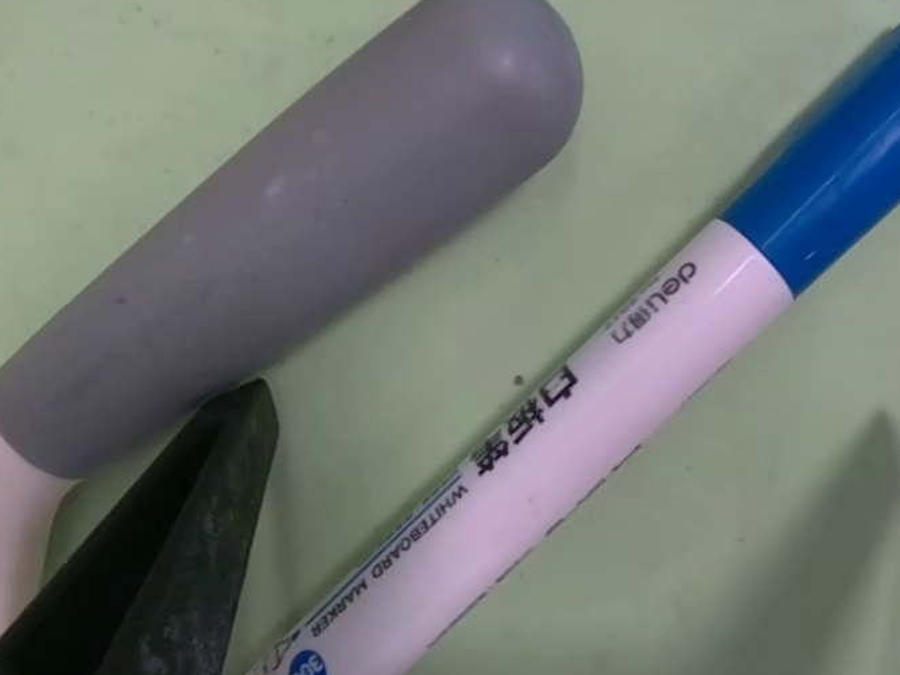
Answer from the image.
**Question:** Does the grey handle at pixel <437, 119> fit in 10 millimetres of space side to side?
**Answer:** no

